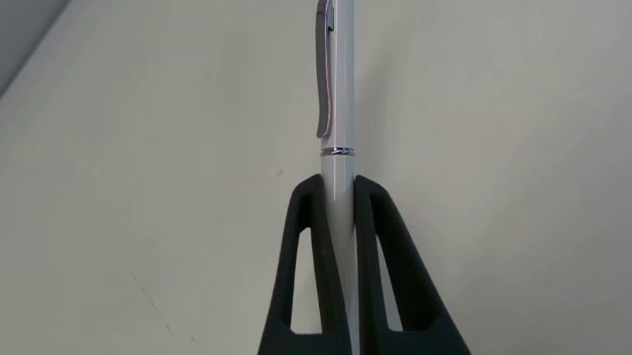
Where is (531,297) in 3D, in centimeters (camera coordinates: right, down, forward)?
(6.5, 3.6, 13.5)

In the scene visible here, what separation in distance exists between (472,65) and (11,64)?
221mm

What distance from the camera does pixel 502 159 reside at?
0.15m

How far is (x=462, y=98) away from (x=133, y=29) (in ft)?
0.52

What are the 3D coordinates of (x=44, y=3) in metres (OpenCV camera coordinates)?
(-0.139, -0.089, 0.236)

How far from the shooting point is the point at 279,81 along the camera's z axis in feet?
0.62

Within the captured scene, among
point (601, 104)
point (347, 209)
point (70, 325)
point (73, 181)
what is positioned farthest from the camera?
point (73, 181)

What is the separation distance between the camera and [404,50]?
17.9cm

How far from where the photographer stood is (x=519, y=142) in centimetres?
15.4

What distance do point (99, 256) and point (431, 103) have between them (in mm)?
143

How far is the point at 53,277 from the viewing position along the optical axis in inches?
7.19

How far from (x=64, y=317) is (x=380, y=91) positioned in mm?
152

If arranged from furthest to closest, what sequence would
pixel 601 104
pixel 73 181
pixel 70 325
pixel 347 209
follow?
pixel 73 181, pixel 70 325, pixel 601 104, pixel 347 209

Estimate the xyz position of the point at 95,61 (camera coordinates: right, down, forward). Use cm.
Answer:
(-10.7, -5.6, 22.3)

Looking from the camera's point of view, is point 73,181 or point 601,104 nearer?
point 601,104

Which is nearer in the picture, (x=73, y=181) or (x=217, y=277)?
(x=217, y=277)

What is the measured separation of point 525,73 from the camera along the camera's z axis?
0.534 feet

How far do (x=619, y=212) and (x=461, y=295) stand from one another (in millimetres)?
53

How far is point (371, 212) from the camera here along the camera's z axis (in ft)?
0.38

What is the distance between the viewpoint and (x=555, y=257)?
0.452 feet

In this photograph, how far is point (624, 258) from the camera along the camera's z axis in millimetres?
133

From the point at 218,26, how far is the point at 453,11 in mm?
101

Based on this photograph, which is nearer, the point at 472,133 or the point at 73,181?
the point at 472,133
